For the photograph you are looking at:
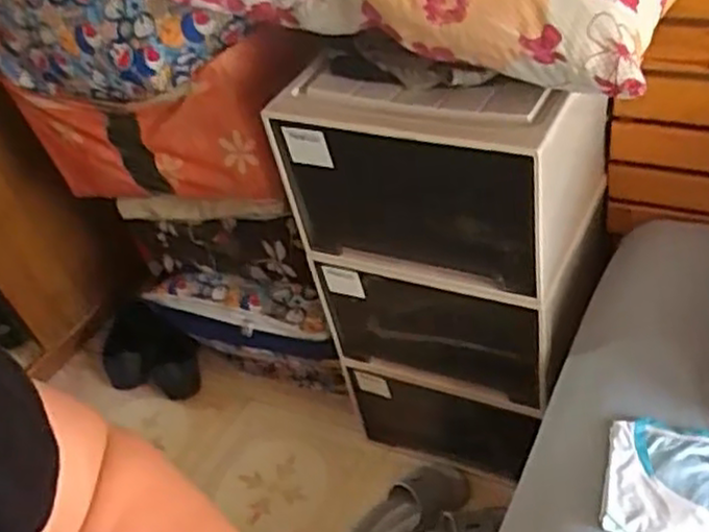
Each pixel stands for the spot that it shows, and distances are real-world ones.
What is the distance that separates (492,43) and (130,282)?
109.0 cm

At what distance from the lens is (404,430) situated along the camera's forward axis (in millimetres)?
1588

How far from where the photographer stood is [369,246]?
1.246m

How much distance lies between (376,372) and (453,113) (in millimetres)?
585

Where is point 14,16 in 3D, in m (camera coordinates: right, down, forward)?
(-0.557, -0.411, 1.399)

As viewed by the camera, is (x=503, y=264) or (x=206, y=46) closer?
(x=503, y=264)

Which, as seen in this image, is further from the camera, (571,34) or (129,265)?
(129,265)

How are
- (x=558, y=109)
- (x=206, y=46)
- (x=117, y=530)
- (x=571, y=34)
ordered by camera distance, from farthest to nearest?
(x=206, y=46)
(x=558, y=109)
(x=571, y=34)
(x=117, y=530)

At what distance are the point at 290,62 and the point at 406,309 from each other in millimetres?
441

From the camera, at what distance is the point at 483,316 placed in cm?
123.8

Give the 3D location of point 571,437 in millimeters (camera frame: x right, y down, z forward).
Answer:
(323, 254, 1081)

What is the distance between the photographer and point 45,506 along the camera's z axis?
0.292 m

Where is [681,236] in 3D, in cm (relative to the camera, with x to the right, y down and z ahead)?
(57.3, -5.3, 127.8)

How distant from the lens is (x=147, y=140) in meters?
1.435

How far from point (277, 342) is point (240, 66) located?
58.6 centimetres

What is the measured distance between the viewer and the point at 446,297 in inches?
49.20

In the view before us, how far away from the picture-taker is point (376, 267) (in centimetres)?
126.2

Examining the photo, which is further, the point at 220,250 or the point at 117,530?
the point at 220,250

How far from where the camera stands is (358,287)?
1312 mm

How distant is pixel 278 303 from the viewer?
1.621 m

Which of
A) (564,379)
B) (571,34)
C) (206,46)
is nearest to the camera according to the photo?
(571,34)

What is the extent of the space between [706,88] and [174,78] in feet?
2.826

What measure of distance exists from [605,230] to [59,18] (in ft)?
3.379
